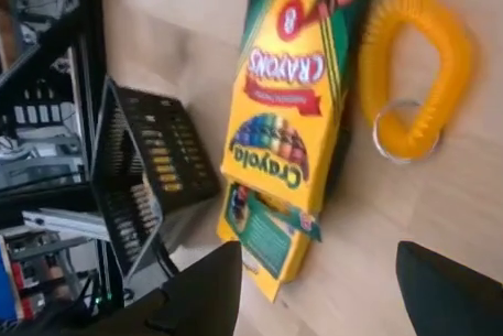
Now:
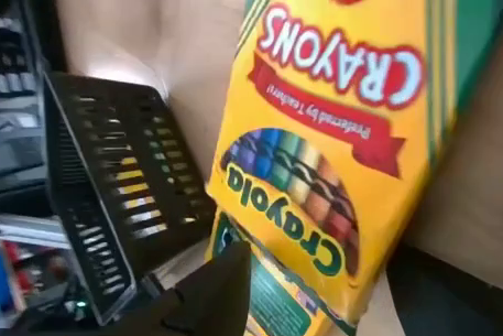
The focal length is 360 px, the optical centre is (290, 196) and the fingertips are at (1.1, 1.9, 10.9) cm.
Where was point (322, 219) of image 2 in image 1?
[288, 155]
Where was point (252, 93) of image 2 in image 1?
[246, 98]
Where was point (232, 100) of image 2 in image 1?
[235, 106]
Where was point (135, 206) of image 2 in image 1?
[166, 180]
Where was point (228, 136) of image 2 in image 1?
[233, 127]
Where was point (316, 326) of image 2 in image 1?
[295, 243]
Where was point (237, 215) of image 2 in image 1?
[241, 176]
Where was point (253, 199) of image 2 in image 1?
[250, 162]
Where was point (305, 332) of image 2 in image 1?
[288, 251]
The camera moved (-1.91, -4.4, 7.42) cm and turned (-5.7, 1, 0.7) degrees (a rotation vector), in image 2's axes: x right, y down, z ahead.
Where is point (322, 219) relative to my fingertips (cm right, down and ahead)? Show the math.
Same point in image 1: (288, 155)
Lens distortion: small
With the camera's turn undone = (288, 155) rotated by (5.7, -1, -0.7) degrees = (281, 118)
Parallax in y = 118 - 219 = -101 px
Pixels from centre = 118 - 196 = -78 px
Depth = (focal length · move down - pixels from centre · move ahead) / parallax = (360 · (-4.4) - (-78) · 7.42) / (-101) = (-1584 - (-578.76)) / (-101) = -1005.24 / (-101) = 10.0 cm
Right of the camera = (x - centre x) · depth / focal length = (322 - 290) · 10.0 / 360 = 0.9 cm
Down from the camera = (y - centre y) · depth / focal length = (219 - 196) · 10.0 / 360 = 0.6 cm
Offset = (right, down, depth) - fingertips = (0.9, 0.6, 10.0) - (1.1, 1.9, 10.9) = (-0.2, -1.3, -0.9) cm
Is that point where the fingertips would close? maybe
